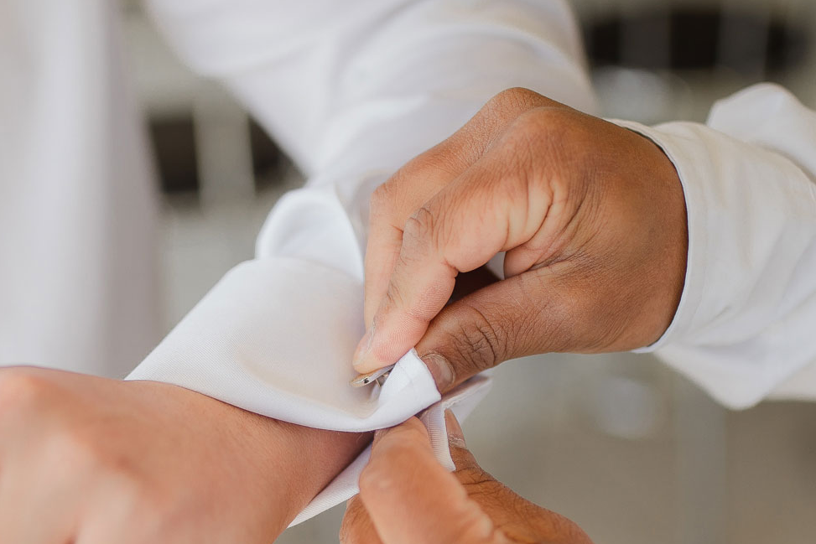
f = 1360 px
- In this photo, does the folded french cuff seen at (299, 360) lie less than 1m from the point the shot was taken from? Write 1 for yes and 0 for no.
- 1
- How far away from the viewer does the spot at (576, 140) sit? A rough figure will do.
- In camera coordinates, the spot at (576, 140) has a depth of 0.48m.
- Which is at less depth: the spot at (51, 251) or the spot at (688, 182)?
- In the comparison between the spot at (51, 251) and the spot at (688, 182), the closer to the camera is the spot at (688, 182).
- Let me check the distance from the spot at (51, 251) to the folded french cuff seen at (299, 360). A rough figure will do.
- A string stretched from the spot at (51, 251) to the folded french cuff seen at (299, 360) would measure 0.17m.
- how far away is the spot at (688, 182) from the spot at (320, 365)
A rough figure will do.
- The spot at (320, 365) and the spot at (688, 182) sit about 0.15m from each other.
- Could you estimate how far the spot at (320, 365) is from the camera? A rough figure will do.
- Along the camera's viewing axis, the spot at (320, 365) is 0.52m out.
